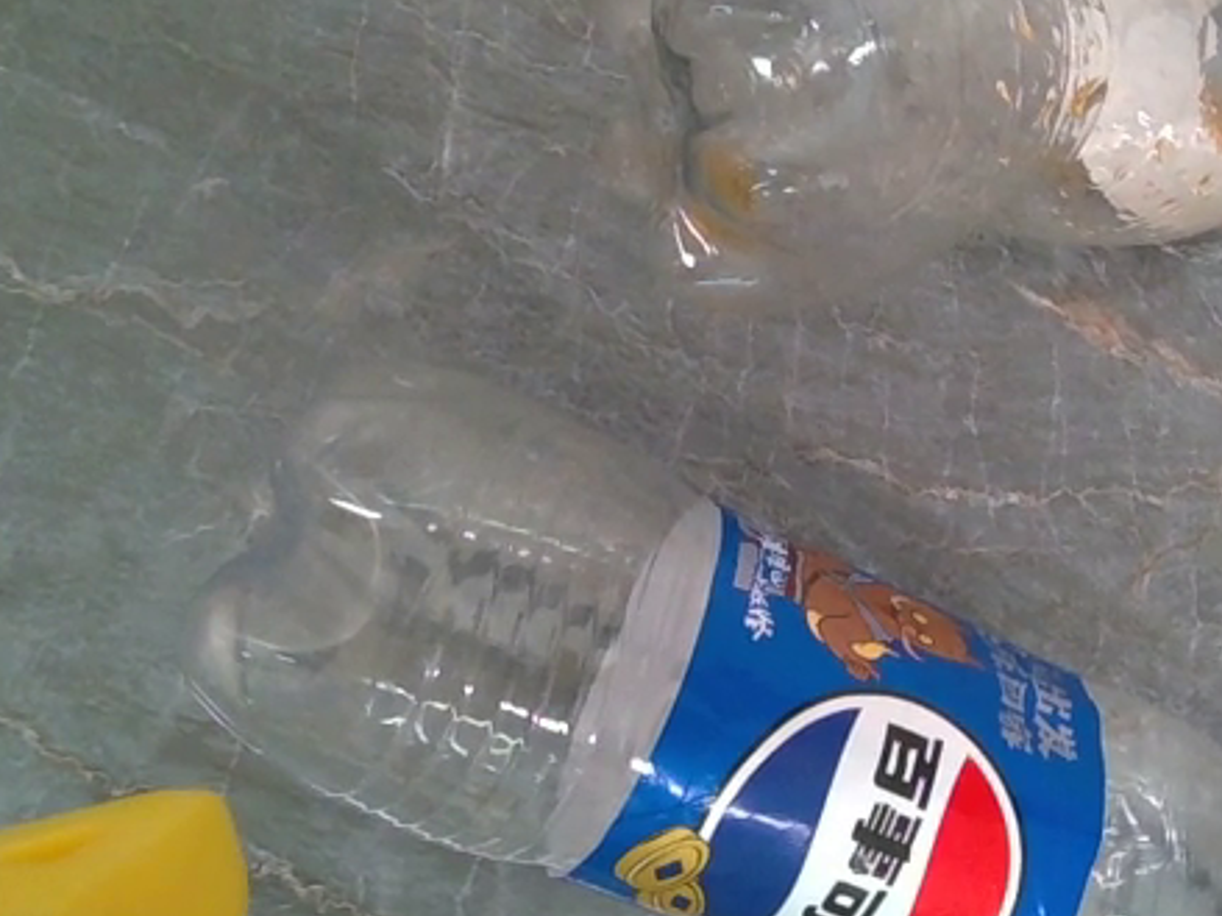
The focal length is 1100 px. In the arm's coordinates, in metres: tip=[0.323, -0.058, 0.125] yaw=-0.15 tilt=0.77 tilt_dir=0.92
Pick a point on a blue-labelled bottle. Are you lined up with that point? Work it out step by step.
Blue-labelled bottle: at (488, 627)
Going straight down, the gripper lands at: (595, 782)
Error right in the picture ≈ -0.015 m
Error up in the picture ≈ 0.021 m
Picture right, in the arm's axes = (cos(yaw), sin(yaw)) = (cos(-0.15), sin(-0.15)) = (0.989, -0.149)
Picture up, in the arm's axes = (-sin(yaw), cos(yaw)) = (0.149, 0.989)
Move = error right · picture right + error up · picture up = -0.015 · (0.989, -0.149) + 0.021 · (0.149, 0.989) = (-0.012, 0.023) m
New position = tip + move = (0.323, -0.058) + (-0.012, 0.023) = (0.311, -0.035) m
Length of the move = √((-0.012)² + 0.023²) = 0.026 m
Lined up (within 0.02 m)? 0.026 ≥ 0.02, so no
